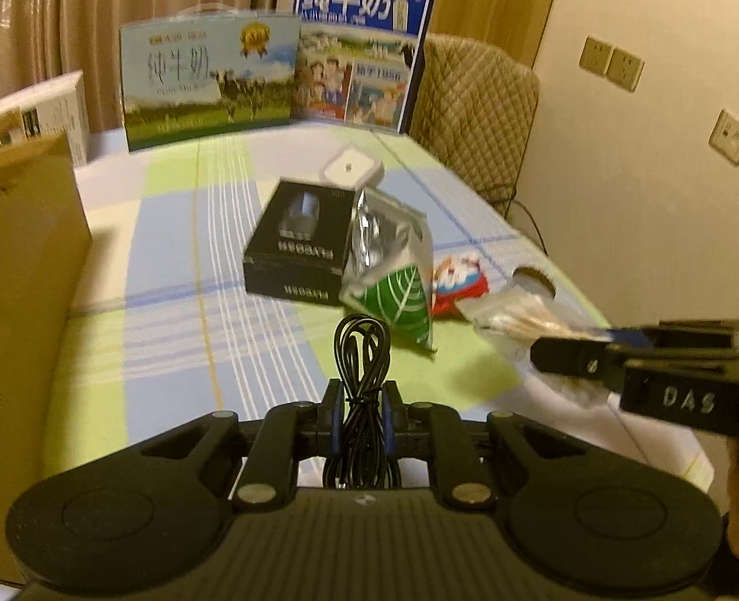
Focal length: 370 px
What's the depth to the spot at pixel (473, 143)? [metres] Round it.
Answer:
Around 0.80 m.
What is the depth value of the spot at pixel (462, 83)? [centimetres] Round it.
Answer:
It's about 69 cm away.
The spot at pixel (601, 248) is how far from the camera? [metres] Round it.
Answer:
It's roughly 0.78 m from the lens.
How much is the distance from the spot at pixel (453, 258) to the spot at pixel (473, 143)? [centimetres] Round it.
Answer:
It comes to 55 cm.
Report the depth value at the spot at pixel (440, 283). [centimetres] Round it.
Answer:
Somewhere near 30 cm.
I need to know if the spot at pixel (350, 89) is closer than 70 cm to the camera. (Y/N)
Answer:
Y.
